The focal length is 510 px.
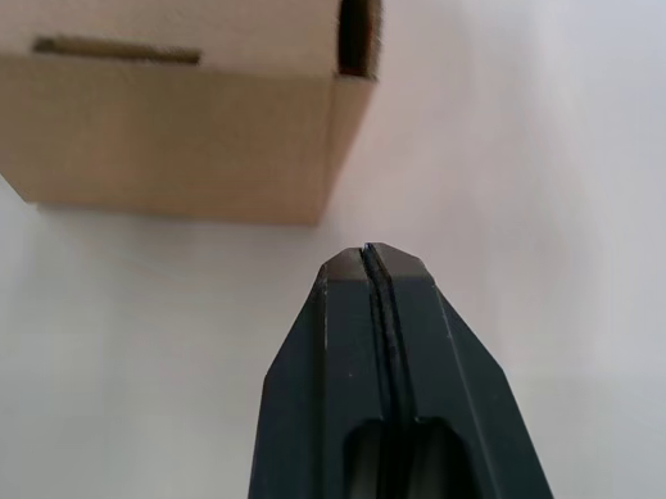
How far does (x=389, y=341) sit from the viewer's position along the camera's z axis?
2.55 inches

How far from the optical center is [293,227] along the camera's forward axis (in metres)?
0.149

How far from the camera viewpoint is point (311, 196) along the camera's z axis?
0.136 metres

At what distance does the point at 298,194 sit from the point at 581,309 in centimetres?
9.3

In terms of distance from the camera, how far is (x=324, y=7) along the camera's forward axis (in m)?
0.119

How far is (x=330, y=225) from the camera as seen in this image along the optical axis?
153 millimetres

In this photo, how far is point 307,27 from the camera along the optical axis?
0.378 ft

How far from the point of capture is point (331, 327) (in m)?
0.065

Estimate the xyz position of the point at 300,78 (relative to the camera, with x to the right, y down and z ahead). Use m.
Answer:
(-0.007, -0.036, 0.107)

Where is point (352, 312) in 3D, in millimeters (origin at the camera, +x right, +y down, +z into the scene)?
(3, 8, 68)

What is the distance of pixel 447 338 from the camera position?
0.065m

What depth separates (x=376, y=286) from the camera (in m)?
0.073

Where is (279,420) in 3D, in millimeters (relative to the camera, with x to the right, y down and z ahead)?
(-6, 20, 59)
